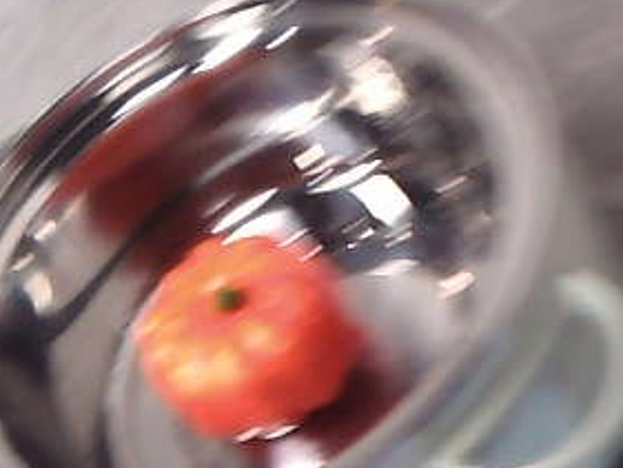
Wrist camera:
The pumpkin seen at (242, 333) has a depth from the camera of 14 inches.
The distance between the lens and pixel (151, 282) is 17 inches.
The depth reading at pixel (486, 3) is 22 inches.
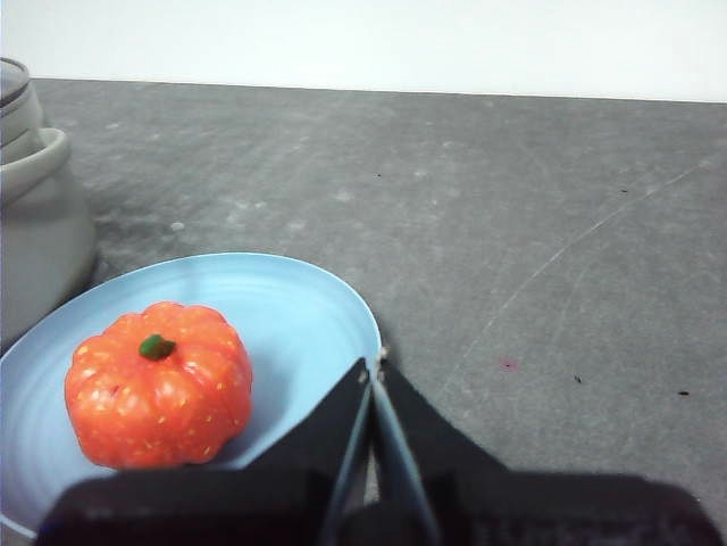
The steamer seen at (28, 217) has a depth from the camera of 11 inches.
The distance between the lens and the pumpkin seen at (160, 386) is 8 inches.
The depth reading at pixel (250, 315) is 13 inches.
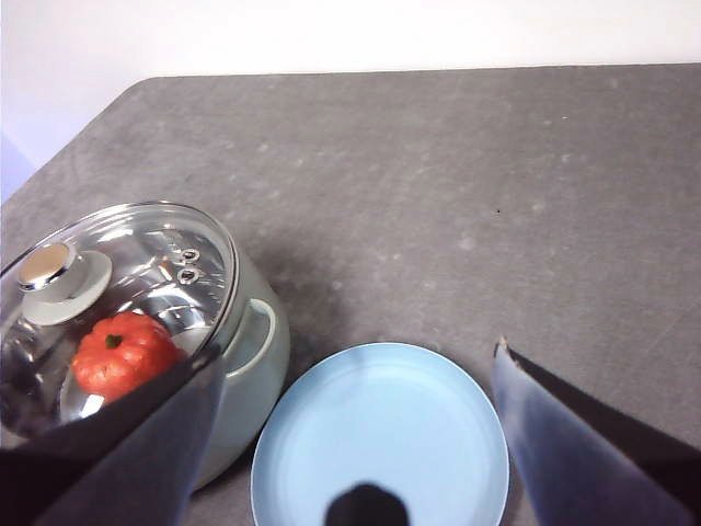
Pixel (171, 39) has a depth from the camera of 36 inches.
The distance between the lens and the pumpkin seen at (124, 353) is 16 inches.
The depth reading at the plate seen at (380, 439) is 16 inches.
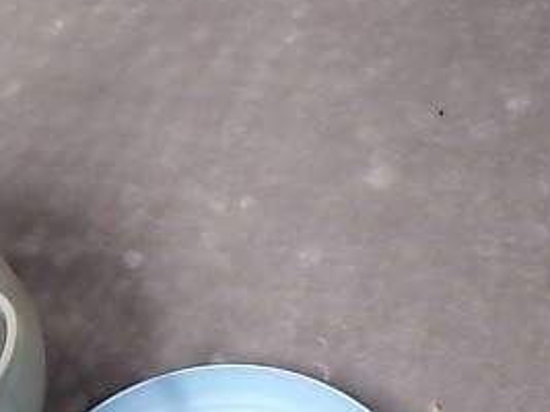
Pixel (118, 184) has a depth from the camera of 22 inches.
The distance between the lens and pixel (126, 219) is 21 inches.
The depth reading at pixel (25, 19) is 27 inches.
